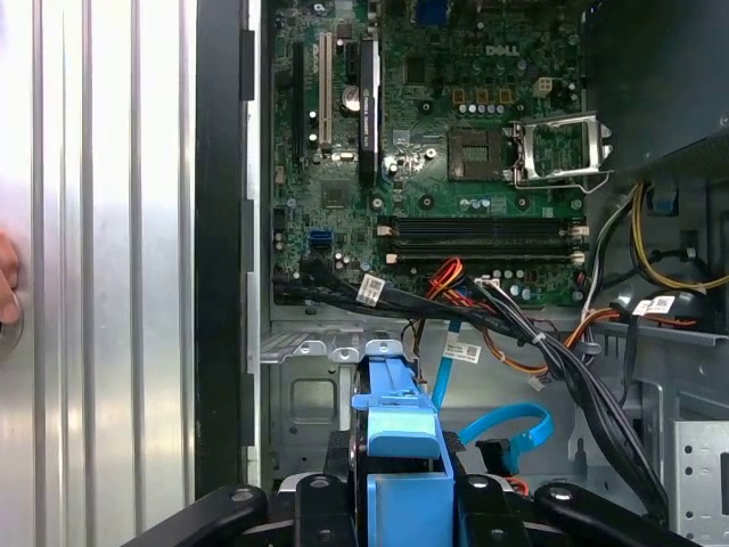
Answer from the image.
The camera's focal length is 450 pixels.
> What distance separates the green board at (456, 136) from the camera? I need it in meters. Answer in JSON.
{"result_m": 0.354}
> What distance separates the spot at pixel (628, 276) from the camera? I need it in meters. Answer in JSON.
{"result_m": 0.361}
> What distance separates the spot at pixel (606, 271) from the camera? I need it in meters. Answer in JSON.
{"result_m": 0.364}
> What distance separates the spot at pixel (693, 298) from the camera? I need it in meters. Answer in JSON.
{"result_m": 0.358}
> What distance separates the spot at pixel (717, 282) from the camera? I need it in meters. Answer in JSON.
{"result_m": 0.312}
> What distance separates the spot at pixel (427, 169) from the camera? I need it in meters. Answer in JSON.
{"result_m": 0.354}
